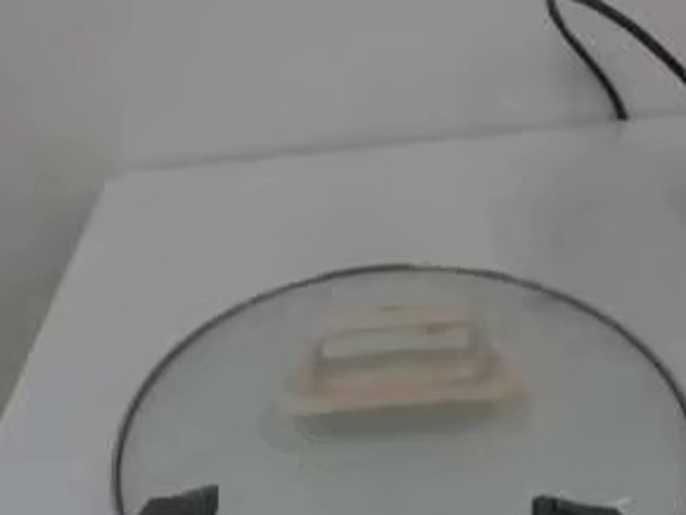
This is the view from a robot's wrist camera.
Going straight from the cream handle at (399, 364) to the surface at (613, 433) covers 4.3 inches.
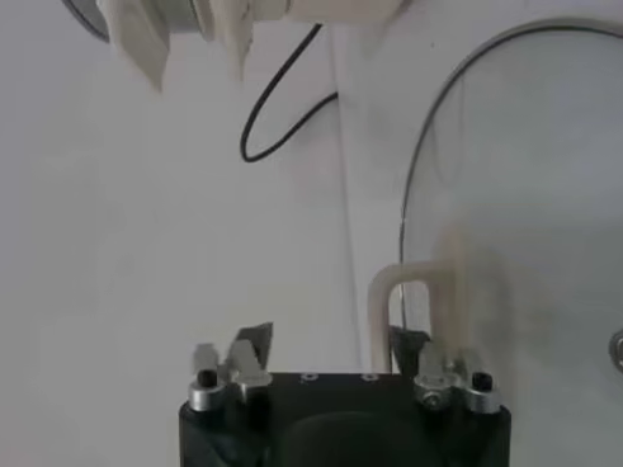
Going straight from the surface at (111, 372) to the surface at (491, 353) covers 18.8 inches.
